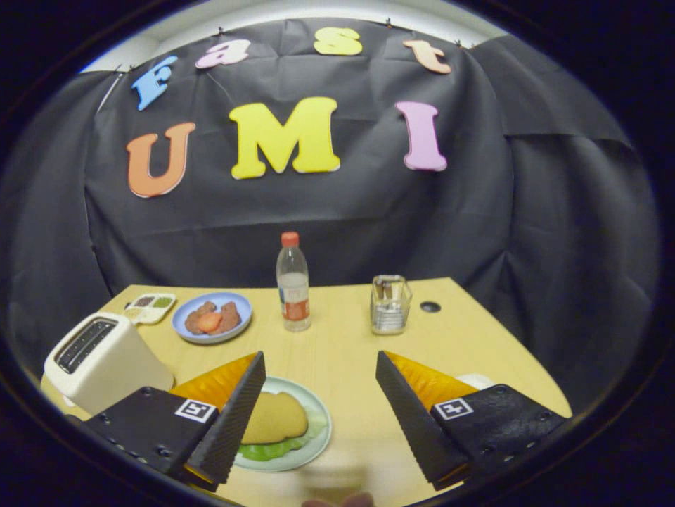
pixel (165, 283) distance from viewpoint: 71.8 centimeters
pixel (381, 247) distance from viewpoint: 79.3 centimeters
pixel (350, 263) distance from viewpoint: 79.6 centimeters
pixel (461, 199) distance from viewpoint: 75.0 centimeters
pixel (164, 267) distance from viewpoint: 69.8 centimeters
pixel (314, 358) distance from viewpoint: 38.2 centimeters
